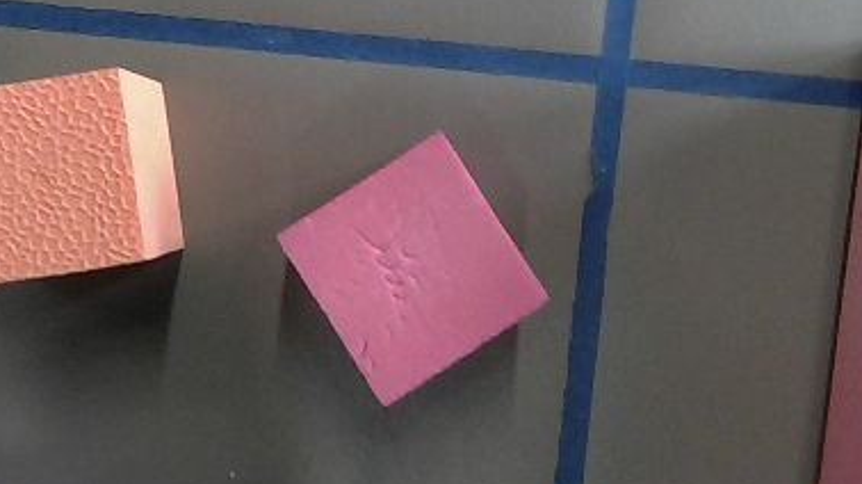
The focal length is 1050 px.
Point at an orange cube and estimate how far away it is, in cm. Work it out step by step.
Position in the image: (55, 163)
Opposite edges: (44, 80), (71, 272)
Apparent size = √((71 − 44)² + (272 − 80)²) = 194 px
Actual size ≈ 5.9 cm
Distance = focal length × actual size ÷ apparent size = 1050 × 5.9 ÷ 194 = 31.9 cm
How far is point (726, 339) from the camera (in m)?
0.37
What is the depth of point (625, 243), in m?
0.37
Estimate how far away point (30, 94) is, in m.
0.32
